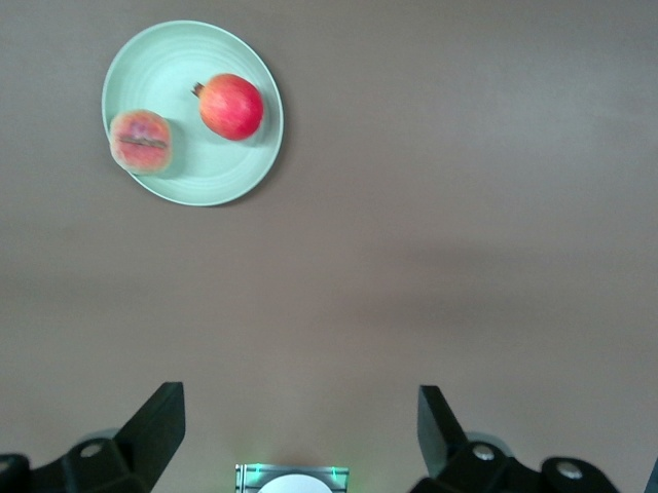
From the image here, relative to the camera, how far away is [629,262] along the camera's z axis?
0.627m

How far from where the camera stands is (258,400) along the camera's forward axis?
0.649m

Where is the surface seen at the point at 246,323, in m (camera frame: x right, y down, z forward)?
(-0.131, 0.115, 0.613)

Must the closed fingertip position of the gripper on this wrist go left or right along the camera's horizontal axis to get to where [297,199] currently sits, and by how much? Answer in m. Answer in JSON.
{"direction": "left", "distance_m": 0.038}

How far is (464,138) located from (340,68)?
0.197 metres

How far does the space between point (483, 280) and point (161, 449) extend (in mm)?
570

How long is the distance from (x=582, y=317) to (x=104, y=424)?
80.2cm

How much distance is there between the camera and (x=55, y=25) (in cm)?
49.2

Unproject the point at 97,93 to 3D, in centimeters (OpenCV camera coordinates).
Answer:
(-30.7, -20.2, 51.6)

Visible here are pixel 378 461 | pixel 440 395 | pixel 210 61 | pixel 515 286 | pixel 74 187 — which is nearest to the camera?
pixel 440 395

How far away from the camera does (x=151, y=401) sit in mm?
132

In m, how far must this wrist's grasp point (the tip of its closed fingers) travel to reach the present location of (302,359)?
0.487

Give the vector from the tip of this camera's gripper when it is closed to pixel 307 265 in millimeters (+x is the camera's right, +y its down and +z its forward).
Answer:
(-25, -34, 431)

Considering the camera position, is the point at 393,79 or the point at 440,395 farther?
the point at 393,79

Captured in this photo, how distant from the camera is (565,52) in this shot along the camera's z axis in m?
0.539

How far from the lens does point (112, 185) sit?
0.547m

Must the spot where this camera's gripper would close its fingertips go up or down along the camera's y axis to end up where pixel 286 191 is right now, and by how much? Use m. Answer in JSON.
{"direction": "up", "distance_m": 0.140}

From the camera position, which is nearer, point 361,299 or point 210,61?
point 210,61

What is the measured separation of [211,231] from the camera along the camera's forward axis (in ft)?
1.879

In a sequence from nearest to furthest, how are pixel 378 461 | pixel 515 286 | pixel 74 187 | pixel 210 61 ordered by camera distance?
1. pixel 210 61
2. pixel 74 187
3. pixel 515 286
4. pixel 378 461

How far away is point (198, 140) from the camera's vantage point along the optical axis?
0.536 m

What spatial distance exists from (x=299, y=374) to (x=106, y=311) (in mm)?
310

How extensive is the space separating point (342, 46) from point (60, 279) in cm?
51.9

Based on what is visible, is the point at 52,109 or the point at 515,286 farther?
the point at 515,286

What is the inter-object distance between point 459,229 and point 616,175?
0.248 metres

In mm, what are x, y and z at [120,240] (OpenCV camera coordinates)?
(-302, -10, 568)

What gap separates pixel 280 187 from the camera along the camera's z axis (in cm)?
56.2
